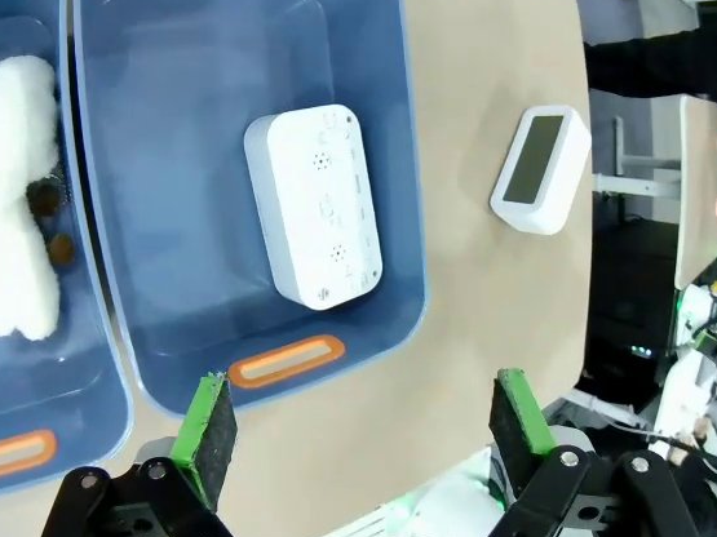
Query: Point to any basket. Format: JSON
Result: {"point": [377, 98]}
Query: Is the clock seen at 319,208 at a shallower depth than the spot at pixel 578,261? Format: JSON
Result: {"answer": true}
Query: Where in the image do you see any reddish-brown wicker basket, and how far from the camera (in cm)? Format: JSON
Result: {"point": null, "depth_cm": null}
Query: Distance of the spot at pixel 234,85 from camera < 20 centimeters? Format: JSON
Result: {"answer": false}
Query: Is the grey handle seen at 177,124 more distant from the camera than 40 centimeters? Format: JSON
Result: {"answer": null}
